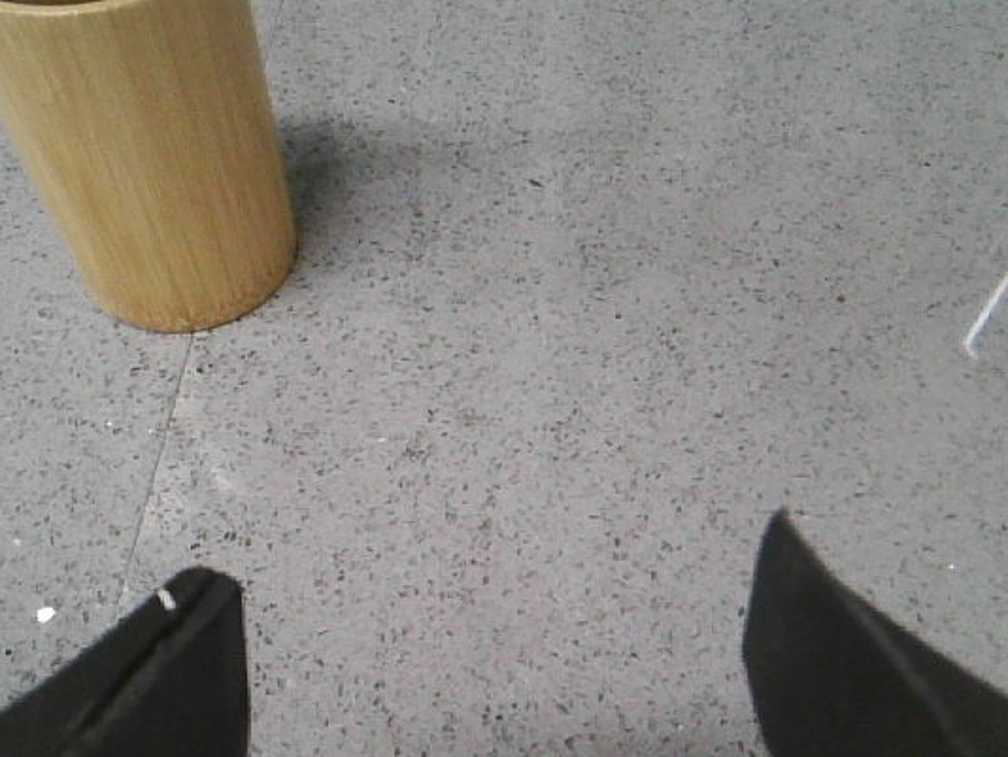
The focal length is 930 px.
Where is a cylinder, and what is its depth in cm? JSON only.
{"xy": [119, 68], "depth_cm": 24.7}
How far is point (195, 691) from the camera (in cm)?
9.9
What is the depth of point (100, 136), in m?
0.262
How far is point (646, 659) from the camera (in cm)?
27.1
